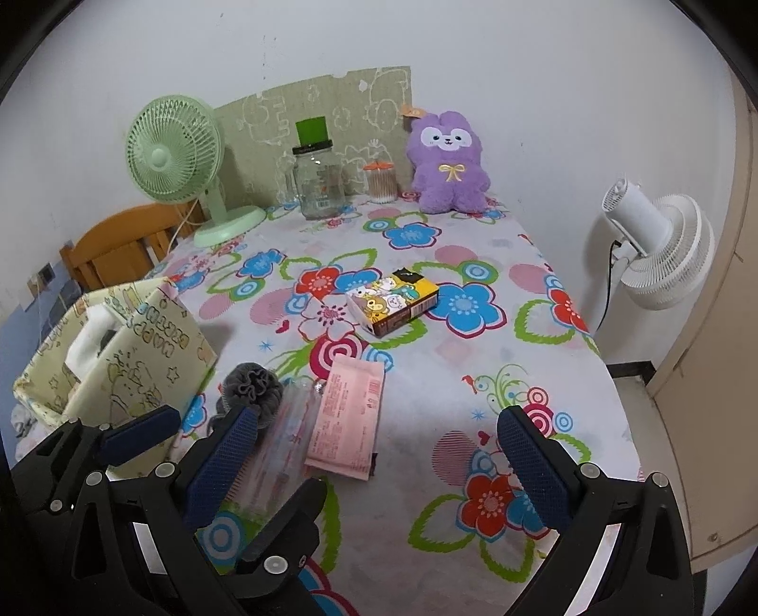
which is tinier in reality, the pink packet or the purple plush toy? pink packet
For reaching the pink packet, does the purple plush toy go up or down in the picture? down
